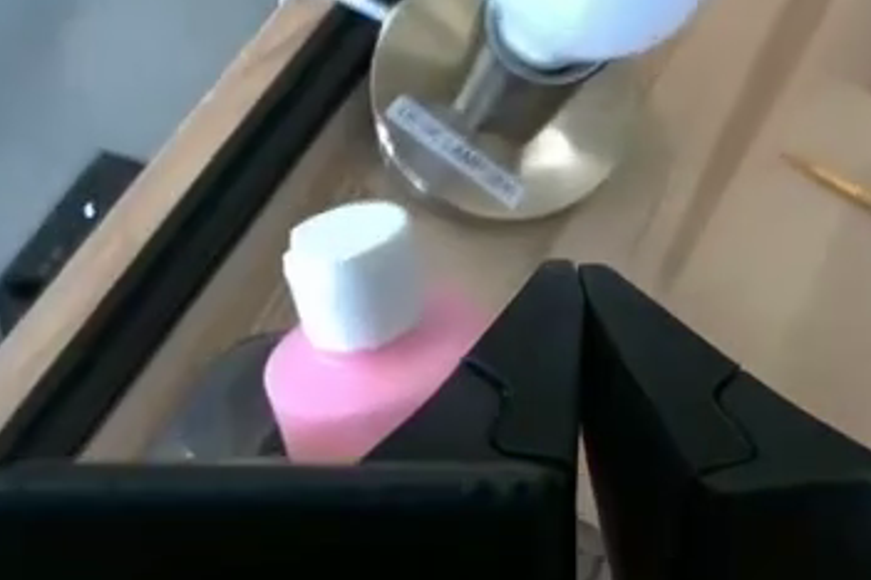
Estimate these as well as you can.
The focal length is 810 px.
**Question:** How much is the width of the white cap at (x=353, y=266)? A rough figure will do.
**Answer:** Just about 3cm.

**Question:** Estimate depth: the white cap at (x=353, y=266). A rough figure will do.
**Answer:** It's about 16cm away.

